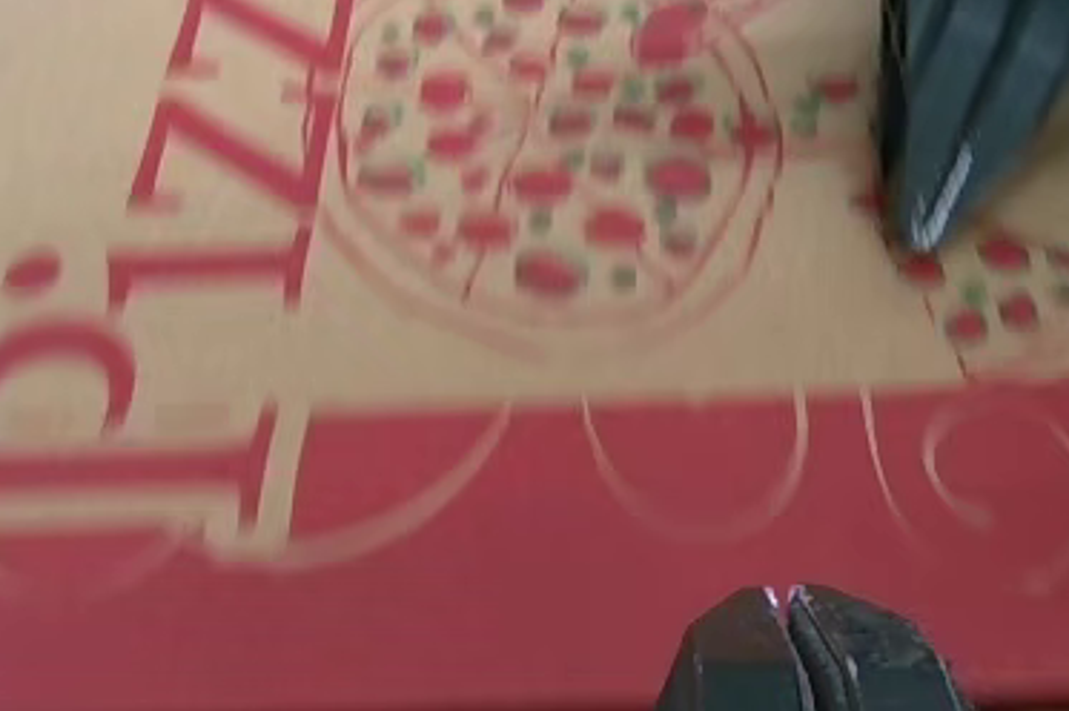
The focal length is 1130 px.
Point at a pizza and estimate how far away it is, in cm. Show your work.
Position in the image: (557, 127)
Edge pixels: (339, 133), (780, 146)
Span in the image = √((780 − 339)² + (146 − 133)²) = 441 px
True span ≈ 7.5 cm
Depth = focal length × true span ÷ span in the image = 1130 × 7.5 ÷ 441 = 19.2 cm
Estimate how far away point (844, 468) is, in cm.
15.1
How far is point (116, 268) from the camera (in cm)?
17.7
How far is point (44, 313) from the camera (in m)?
0.172
